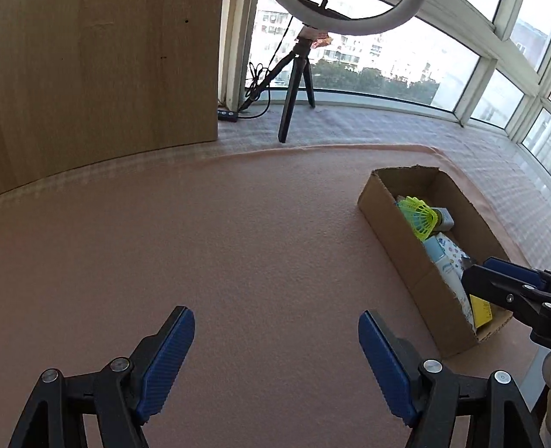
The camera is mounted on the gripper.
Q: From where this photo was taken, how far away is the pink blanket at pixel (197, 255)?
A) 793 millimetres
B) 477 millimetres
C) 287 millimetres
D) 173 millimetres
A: C
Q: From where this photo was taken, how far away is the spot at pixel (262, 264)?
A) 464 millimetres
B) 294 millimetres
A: B
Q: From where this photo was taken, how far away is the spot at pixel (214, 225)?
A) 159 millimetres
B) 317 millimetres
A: B
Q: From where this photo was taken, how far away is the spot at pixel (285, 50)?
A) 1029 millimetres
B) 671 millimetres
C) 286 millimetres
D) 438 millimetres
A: D
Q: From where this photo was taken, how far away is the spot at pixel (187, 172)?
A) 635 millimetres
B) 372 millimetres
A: B
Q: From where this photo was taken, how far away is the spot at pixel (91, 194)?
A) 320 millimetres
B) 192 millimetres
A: A
